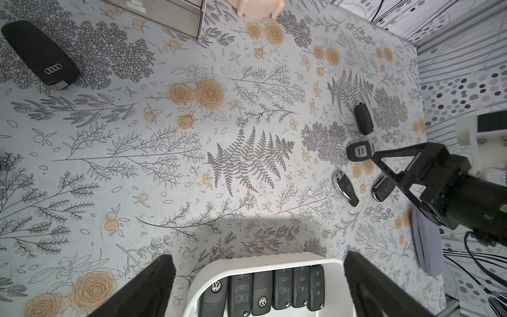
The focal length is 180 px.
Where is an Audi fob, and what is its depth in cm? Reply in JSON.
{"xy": [240, 282], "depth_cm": 24.6}
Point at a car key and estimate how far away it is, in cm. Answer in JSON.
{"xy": [317, 286], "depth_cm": 29.7}
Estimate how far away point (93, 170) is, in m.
0.21
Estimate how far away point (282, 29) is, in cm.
34.1
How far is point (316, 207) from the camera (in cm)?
33.6
